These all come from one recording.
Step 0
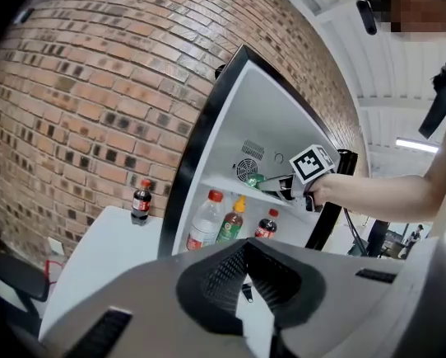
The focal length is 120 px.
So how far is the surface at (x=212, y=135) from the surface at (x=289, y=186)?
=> About 23.0 cm.
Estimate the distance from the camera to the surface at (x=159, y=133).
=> About 41.8 cm.
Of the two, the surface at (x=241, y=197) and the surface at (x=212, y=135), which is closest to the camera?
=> The surface at (x=212, y=135).
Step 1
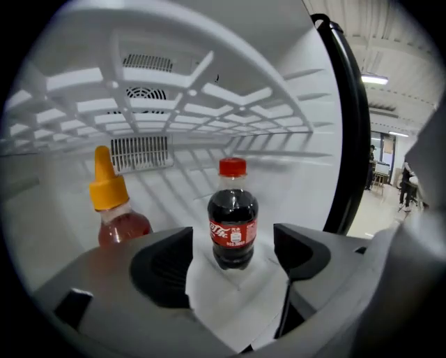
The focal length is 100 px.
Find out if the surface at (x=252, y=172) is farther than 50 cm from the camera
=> Nope.
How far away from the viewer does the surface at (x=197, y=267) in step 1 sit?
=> About 13.0 cm.
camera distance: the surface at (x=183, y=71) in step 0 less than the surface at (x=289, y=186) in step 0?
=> Nope.
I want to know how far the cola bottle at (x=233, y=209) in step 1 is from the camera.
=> About 10.1 cm.
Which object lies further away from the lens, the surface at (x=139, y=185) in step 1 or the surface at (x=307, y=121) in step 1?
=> The surface at (x=139, y=185) in step 1.
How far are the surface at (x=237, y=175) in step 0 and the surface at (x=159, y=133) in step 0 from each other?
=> About 31.3 cm.
